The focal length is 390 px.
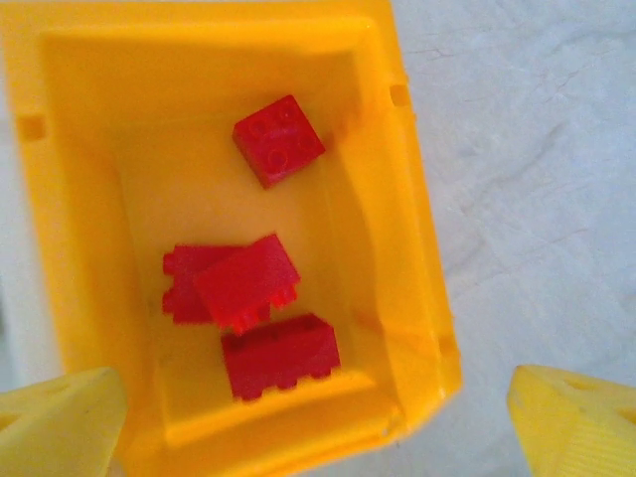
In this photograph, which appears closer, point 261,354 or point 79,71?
point 79,71

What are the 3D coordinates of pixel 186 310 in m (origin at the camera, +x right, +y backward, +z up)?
(-0.050, -0.154, -0.028)

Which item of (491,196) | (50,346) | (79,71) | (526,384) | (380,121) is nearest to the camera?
(526,384)

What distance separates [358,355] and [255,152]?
0.377 feet

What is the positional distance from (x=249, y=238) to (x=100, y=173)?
0.07 m

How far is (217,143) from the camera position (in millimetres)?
190

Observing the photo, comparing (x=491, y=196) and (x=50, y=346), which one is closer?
(x=50, y=346)

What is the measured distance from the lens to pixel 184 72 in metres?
0.14

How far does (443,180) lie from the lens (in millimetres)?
225

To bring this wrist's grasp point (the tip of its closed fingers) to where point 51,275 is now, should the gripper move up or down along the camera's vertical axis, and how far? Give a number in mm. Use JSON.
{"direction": "up", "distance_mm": 25}

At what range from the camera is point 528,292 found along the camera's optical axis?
23.9cm

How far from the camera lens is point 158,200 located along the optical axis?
18.2 cm

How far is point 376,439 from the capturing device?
169 mm

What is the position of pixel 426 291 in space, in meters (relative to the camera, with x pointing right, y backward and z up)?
(0.041, -0.138, -0.018)

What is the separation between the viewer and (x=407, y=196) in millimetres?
140

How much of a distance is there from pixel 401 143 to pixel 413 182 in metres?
0.01

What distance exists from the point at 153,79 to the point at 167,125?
0.04 m

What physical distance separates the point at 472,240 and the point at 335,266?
0.09m

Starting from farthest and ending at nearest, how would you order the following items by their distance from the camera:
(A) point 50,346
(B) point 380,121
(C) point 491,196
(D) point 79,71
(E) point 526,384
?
(C) point 491,196
(A) point 50,346
(B) point 380,121
(D) point 79,71
(E) point 526,384

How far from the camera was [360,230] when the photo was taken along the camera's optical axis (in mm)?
182

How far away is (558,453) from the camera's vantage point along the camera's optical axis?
76 millimetres

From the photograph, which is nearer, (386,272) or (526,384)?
(526,384)

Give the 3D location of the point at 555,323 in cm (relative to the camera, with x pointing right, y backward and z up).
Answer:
(15.3, -24.3, -5.3)

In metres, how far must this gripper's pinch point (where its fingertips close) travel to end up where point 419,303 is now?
0.06

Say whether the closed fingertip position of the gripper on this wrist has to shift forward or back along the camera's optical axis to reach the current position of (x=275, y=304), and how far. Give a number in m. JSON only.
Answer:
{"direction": "forward", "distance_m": 0.043}

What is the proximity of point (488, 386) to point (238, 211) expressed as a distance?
0.584 ft

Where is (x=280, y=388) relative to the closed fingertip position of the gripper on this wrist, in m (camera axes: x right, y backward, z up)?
(-0.014, -0.072, -0.028)
